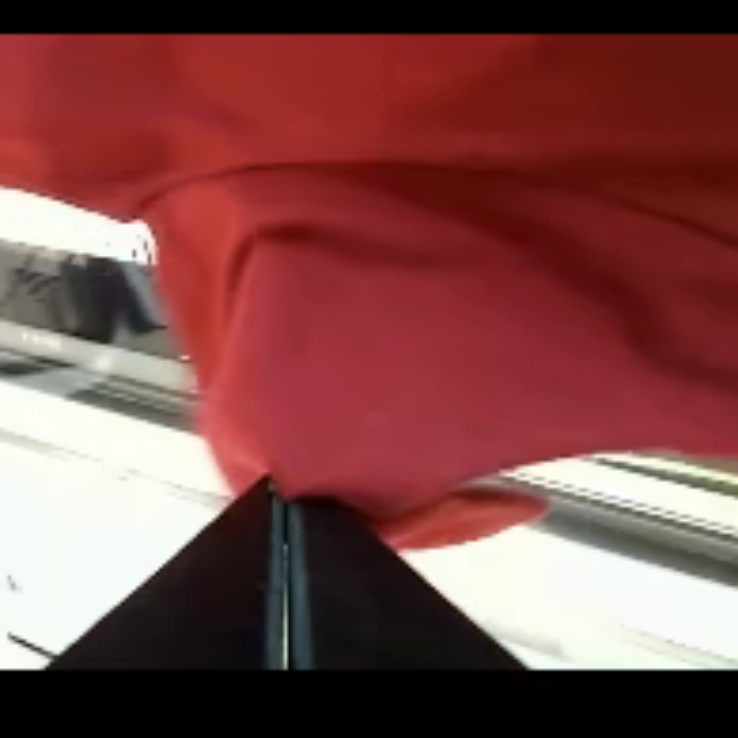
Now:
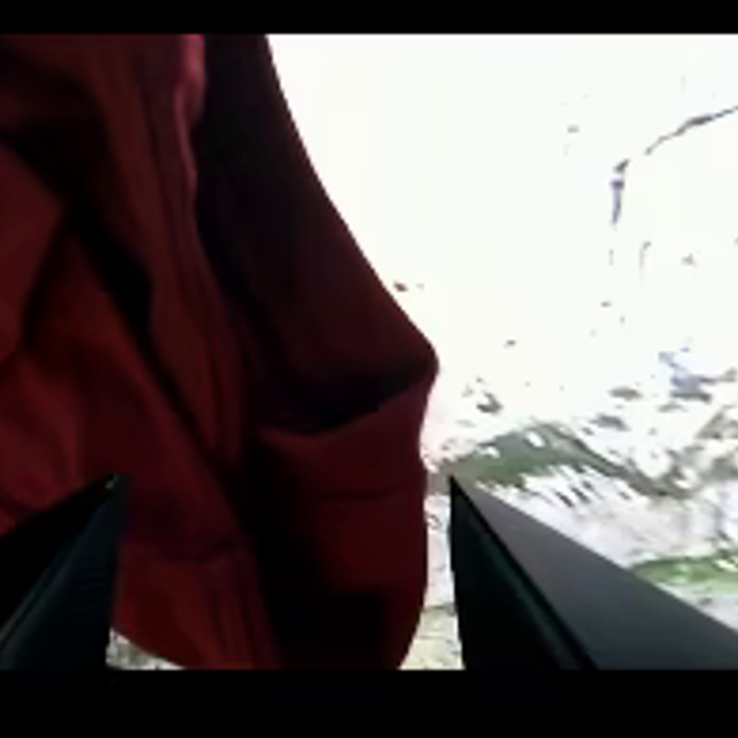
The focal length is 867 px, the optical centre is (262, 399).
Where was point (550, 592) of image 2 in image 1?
on the gripper
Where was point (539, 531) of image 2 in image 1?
on the gripper
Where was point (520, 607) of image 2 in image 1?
on the gripper
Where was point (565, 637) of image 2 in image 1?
on the gripper
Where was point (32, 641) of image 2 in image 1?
on the gripper
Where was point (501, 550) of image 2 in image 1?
on the gripper
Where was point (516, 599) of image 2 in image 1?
on the gripper
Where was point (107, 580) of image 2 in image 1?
on the gripper
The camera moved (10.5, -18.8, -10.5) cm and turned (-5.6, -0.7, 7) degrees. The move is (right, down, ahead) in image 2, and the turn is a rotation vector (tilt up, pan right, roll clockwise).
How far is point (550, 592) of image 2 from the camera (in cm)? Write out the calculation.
Same point in image 1: it moves with the camera, so can't triangulate
Depth by eye ≈ 11.8 cm
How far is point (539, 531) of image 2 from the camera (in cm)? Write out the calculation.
Same point in image 1: it moves with the camera, so can't triangulate
Depth by eye ≈ 13.7 cm
